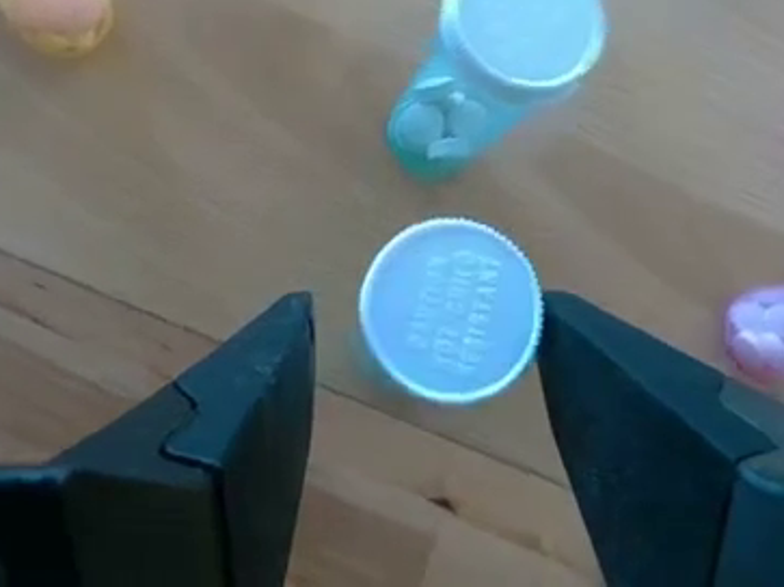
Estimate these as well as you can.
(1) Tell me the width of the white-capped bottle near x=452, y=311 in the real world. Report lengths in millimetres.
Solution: 25 millimetres
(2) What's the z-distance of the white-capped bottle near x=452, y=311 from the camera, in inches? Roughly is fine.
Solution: 4 inches
